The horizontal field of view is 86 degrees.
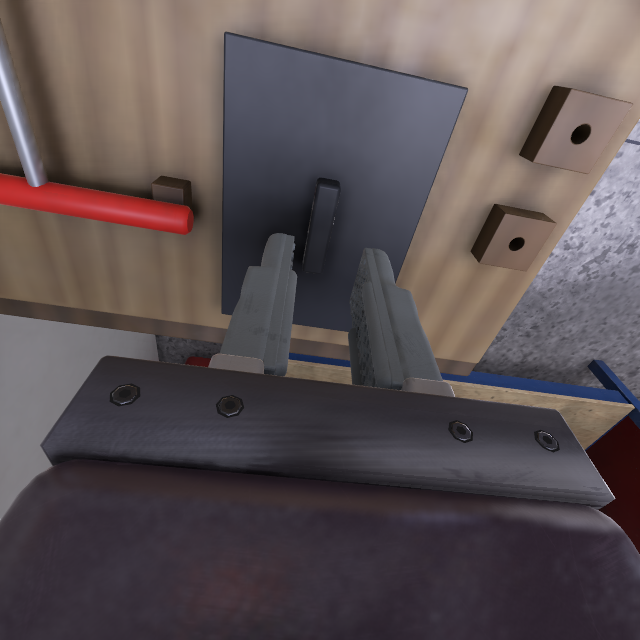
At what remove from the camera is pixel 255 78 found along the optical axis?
0.487 feet

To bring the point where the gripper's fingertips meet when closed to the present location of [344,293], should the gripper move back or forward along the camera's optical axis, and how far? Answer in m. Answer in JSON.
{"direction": "forward", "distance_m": 0.065}

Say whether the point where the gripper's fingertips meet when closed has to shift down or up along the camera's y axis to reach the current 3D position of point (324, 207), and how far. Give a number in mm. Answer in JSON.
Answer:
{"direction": "up", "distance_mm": 34}

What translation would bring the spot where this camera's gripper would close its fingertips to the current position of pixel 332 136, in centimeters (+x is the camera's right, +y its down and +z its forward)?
(0.4, -6.4, 1.0)

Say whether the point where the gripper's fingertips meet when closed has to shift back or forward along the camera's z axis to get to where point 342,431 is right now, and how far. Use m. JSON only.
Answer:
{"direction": "back", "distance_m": 0.091}

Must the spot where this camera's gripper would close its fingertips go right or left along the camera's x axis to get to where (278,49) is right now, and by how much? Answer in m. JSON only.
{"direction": "left", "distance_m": 0.019}

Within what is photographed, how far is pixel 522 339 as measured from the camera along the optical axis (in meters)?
1.366

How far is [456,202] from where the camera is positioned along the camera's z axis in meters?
0.190

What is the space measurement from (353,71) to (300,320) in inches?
5.43

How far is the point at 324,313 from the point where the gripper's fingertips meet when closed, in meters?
0.077

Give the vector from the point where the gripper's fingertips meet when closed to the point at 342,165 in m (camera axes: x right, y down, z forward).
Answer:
(0.009, -0.054, 0.018)

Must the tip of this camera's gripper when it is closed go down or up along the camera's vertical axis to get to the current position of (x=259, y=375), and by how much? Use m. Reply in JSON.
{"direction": "down", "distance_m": 0.033}

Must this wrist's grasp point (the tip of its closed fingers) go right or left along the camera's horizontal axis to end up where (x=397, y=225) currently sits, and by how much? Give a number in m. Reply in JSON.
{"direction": "right", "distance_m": 0.041}

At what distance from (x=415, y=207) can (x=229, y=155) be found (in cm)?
9.8

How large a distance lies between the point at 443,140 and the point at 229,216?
114 mm

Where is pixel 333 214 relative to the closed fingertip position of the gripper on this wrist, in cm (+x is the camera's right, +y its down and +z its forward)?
(0.5, -3.1, 2.1)

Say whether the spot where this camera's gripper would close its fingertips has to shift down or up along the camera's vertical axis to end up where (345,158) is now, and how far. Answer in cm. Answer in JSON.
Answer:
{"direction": "up", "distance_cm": 5.7}

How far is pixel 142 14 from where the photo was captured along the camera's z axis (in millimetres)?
142

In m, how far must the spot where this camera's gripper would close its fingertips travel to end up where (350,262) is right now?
0.055

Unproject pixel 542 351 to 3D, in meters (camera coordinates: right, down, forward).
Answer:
(0.908, 0.128, 1.406)
